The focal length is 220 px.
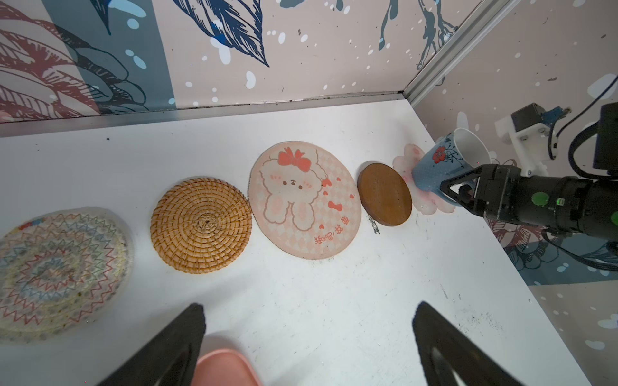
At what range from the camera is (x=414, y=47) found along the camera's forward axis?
0.467 meters

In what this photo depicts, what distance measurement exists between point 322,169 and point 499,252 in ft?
1.344

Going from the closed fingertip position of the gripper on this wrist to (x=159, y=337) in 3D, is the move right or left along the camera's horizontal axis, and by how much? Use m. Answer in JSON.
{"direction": "left", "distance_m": 0.049}

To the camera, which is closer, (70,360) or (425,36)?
(70,360)

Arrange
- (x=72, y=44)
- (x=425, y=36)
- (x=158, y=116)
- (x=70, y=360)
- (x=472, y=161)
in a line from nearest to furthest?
(x=70, y=360)
(x=72, y=44)
(x=158, y=116)
(x=472, y=161)
(x=425, y=36)

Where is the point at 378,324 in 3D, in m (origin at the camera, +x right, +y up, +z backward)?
(0.094, -0.170, -0.289)

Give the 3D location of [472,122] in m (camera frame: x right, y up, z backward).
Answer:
(0.385, 0.144, -0.506)

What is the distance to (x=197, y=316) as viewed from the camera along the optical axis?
0.090 meters

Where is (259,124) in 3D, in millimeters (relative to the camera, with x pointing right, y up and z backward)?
(-78, 97, -350)

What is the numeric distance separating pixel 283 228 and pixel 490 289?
0.395m

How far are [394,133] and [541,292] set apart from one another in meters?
0.458

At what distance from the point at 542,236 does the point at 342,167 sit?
45.2cm

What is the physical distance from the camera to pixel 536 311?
1.363ft

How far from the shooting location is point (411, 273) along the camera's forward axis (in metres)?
0.343

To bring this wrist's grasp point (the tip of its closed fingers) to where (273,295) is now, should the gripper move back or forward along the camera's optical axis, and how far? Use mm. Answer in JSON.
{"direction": "forward", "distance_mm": 161}

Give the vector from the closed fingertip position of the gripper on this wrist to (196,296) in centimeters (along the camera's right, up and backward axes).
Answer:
(-11.6, -5.5, -13.3)

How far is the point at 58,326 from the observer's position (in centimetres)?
18.1

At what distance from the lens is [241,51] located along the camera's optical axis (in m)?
0.309

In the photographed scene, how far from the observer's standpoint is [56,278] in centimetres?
19.1

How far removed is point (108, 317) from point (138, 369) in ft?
0.655

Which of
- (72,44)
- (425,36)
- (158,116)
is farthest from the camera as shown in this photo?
(425,36)

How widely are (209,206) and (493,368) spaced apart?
26.9 cm

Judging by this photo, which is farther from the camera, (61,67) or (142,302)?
(61,67)

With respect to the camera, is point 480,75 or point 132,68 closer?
point 132,68

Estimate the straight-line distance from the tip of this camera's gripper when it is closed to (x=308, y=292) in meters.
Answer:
0.192

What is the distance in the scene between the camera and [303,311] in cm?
26.1

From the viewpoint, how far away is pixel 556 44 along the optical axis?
1.232 feet
